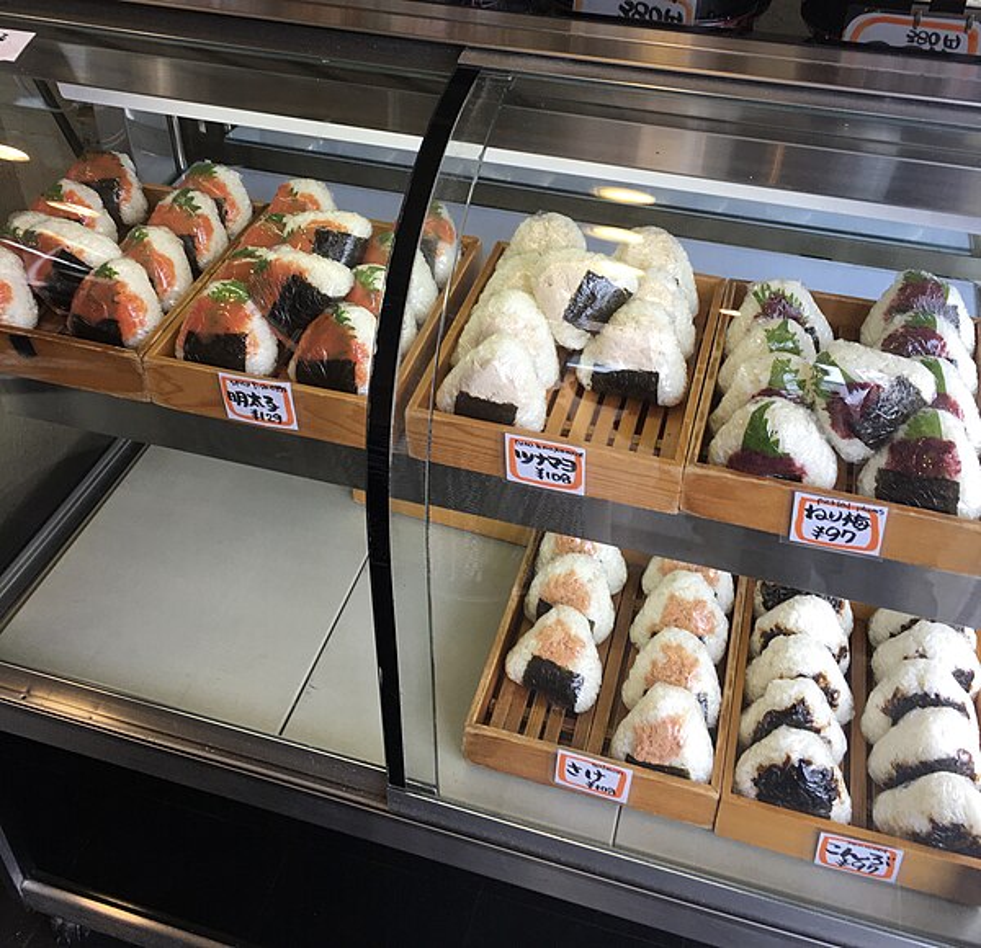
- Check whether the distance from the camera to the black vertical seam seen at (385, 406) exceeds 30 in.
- yes
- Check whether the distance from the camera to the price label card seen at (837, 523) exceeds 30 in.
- yes
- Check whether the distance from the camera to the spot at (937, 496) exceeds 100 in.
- no
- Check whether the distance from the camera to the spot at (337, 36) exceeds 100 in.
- no
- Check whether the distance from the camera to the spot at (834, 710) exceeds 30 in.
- yes
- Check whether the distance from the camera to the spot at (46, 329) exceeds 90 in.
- no
